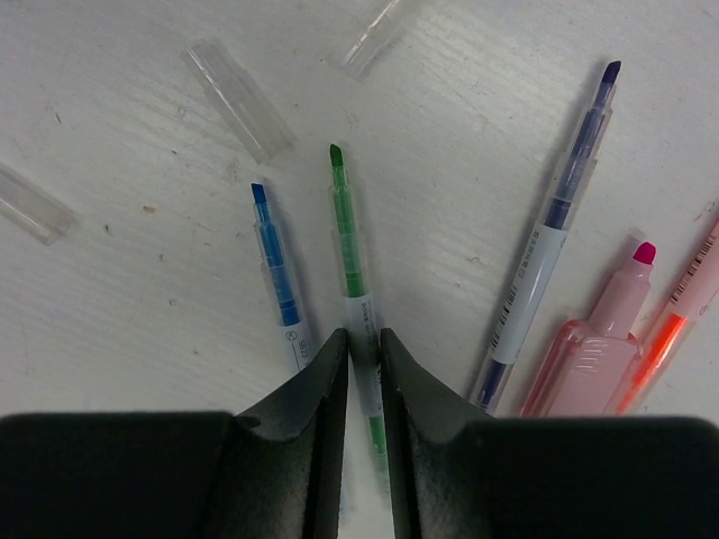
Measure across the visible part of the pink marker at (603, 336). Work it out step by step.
True size ≈ 2.5 cm
Edges: (569, 321), (639, 353)
Size in pixels = sqrt((639 - 569)^2 + (353 - 321)^2) = 77 px
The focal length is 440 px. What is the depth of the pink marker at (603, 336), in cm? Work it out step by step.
Distance = focal length * true size / size in pixels = 440 * 2.5 / 77 = 14.3 cm
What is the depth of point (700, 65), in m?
0.117
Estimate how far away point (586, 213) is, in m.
0.134
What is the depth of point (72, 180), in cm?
12.9
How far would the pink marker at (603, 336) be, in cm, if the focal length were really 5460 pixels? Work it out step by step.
Distance = focal length * true size / size in pixels = 5460 * 2.5 / 77 = 177.3 cm
